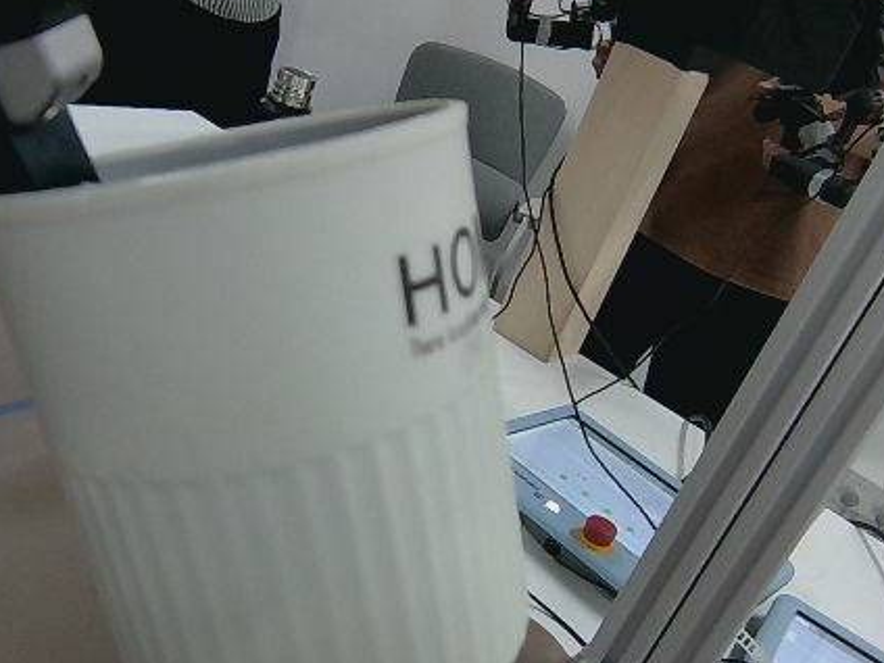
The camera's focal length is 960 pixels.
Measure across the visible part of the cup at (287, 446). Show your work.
Actual size ≈ 7.8 cm
Edges: (69, 503), (497, 393)
Size in pixels = sqrt((497 - 69)^2 + (503 - 393)^2) = 442 px
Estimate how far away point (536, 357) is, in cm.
125.6
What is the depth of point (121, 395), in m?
0.15
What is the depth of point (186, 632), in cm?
16.6
